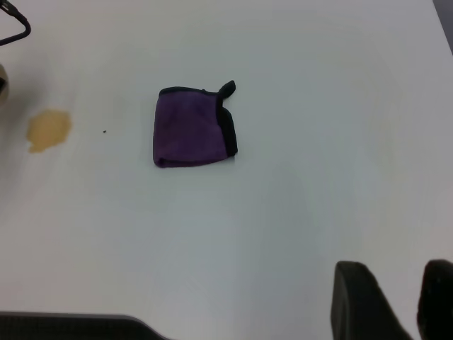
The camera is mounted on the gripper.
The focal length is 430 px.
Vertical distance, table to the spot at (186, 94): 1.7 centimeters
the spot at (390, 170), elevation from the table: 0.0 centimeters
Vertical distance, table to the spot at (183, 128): 1.8 centimeters
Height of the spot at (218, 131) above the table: 1.6 centimeters
